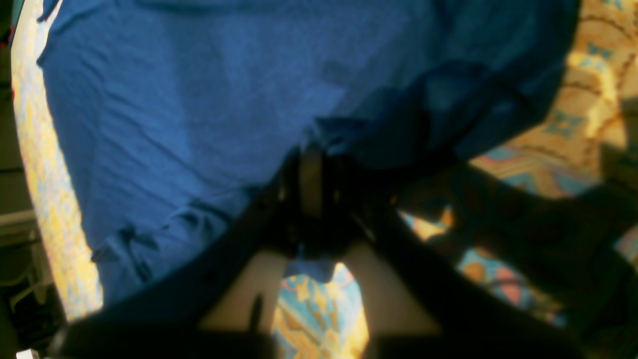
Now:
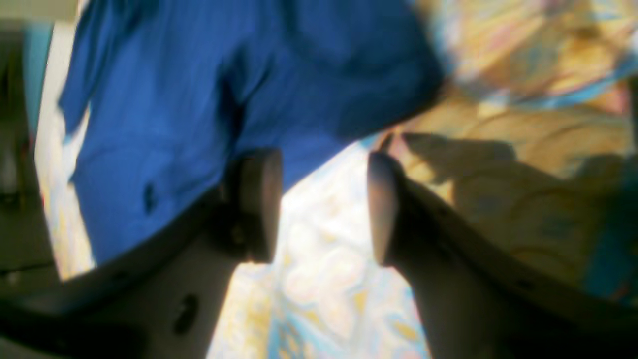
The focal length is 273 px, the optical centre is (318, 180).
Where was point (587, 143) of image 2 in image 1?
out of view
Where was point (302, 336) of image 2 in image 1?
hidden
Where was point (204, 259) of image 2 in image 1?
on the gripper
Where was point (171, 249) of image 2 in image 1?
on the gripper
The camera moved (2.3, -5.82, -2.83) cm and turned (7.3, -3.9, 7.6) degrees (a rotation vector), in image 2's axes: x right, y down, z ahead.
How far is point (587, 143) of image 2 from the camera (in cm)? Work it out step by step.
Match in image 1: out of view, so can't triangulate
Depth by eye ≈ 11.0 cm
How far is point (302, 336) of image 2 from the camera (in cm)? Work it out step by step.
Match in image 1: hidden, so can't triangulate
Depth by eye ≈ 21.9 cm
